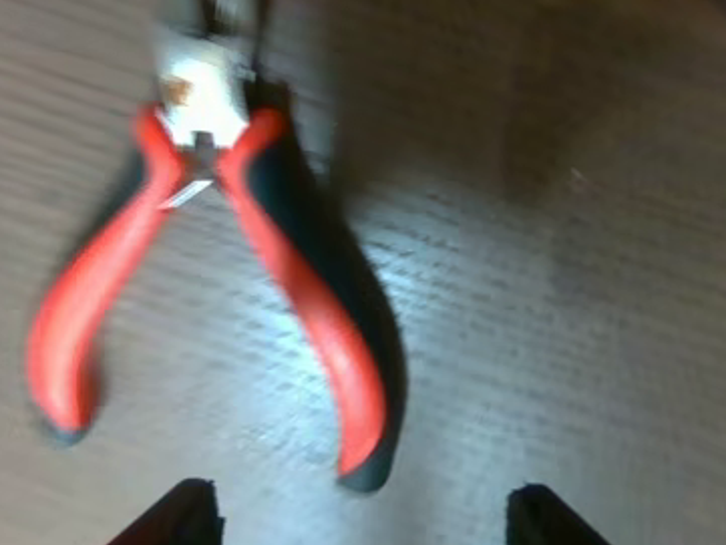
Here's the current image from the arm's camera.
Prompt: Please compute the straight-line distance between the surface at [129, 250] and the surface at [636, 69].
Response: 3.7 inches

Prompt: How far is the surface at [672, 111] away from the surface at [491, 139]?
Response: 1.2 inches

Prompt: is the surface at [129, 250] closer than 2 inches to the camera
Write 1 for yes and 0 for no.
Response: 0

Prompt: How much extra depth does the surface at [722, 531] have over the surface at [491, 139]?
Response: 1.2 inches

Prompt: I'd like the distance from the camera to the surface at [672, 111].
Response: 4.2 inches

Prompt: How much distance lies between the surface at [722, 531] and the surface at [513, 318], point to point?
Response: 2.9 inches

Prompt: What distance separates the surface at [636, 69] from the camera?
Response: 4.2 inches

